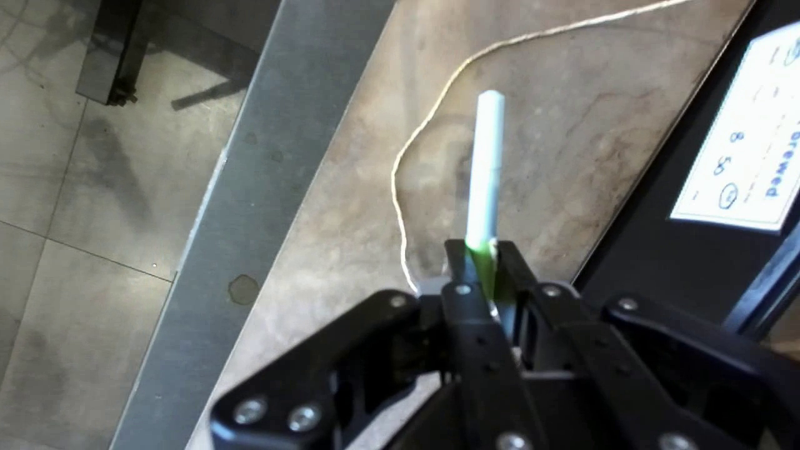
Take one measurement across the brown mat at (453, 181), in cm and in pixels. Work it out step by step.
Actual size ≈ 16.3 cm
Endpoints: (345, 110), (581, 265)
Size in pixels = √((581 - 345)² + (265 - 110)²) = 282 px
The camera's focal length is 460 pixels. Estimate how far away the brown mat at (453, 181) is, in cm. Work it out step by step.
Depth = focal length × actual size / size in pixels = 460 × 16.3 / 282 = 26.6 cm
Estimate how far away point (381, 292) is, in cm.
12.5
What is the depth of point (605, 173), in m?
0.256
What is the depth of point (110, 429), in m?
1.234
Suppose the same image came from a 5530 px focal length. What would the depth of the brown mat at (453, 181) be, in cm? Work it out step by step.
Depth = focal length × actual size / size in pixels = 5530 × 16.3 / 282 = 319.6 cm
